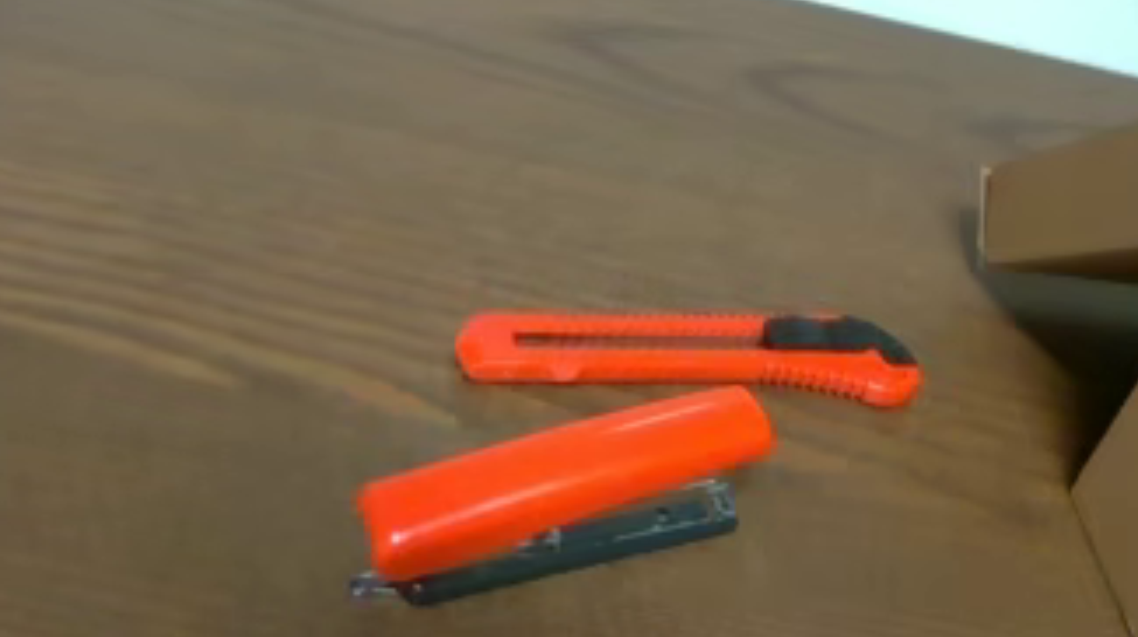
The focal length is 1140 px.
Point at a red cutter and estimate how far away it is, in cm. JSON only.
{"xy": [824, 355], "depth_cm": 36.1}
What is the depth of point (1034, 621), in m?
0.313
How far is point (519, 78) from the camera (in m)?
0.473
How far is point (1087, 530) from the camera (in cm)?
34.0
